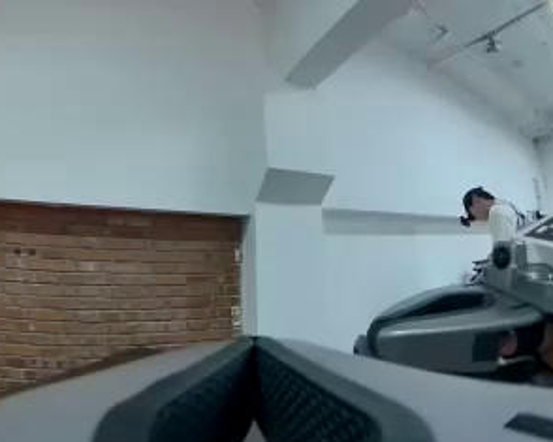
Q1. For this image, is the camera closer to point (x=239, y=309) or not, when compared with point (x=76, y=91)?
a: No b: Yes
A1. a: No

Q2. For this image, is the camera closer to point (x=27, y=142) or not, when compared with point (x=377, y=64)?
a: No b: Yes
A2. b: Yes

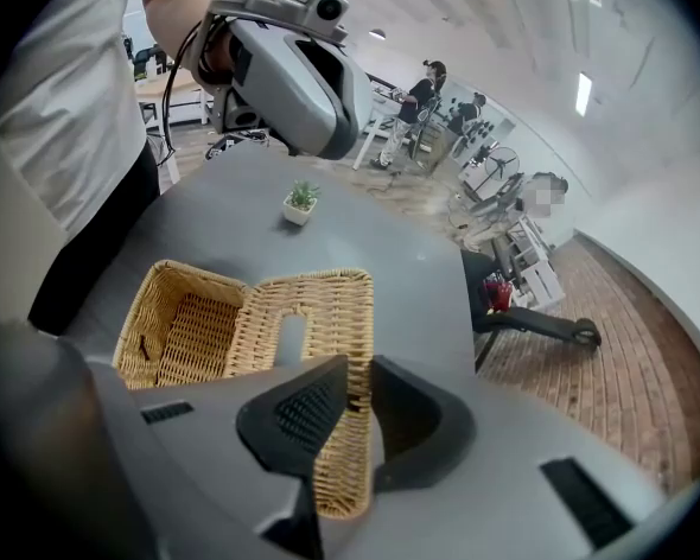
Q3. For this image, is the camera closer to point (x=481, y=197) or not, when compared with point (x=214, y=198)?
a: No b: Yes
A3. a: No

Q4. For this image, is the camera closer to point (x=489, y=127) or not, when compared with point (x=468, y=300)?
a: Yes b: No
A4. b: No

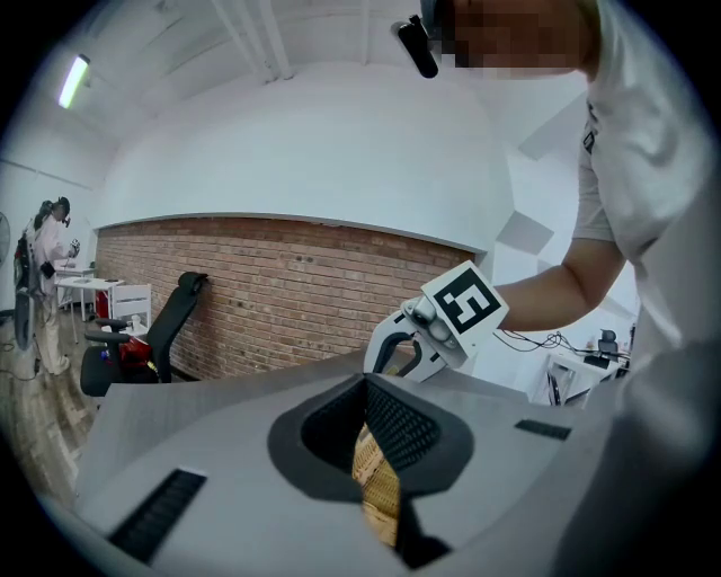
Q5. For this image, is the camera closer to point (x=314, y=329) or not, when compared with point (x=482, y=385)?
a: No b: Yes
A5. a: No

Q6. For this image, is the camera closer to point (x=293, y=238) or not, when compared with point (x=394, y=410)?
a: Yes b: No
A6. b: No

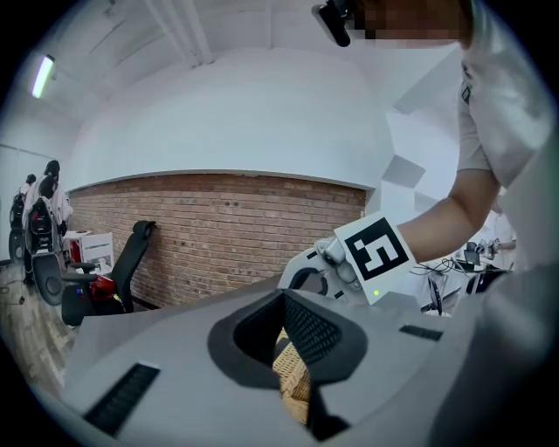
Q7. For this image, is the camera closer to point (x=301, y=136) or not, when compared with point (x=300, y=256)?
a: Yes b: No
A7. b: No

